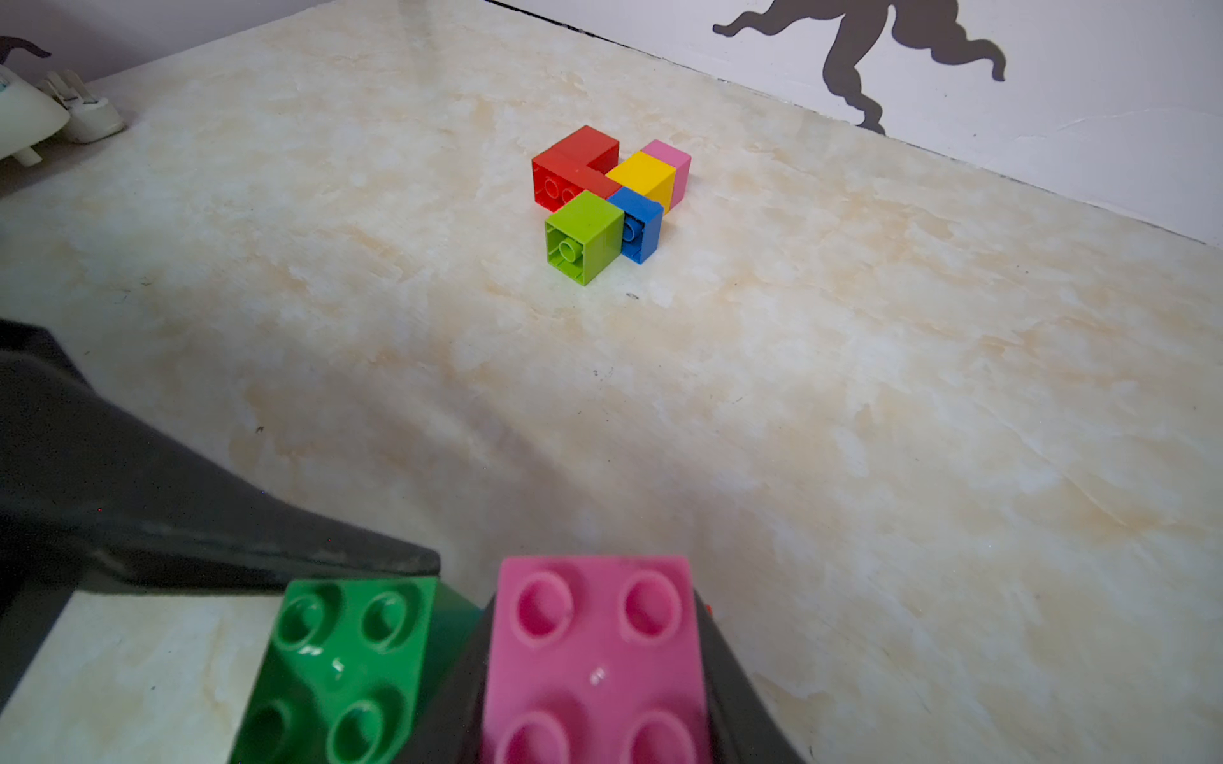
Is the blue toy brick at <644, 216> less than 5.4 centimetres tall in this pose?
Yes.
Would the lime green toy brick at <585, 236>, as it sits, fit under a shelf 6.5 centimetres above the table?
Yes.
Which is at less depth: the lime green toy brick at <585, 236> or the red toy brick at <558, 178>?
The lime green toy brick.
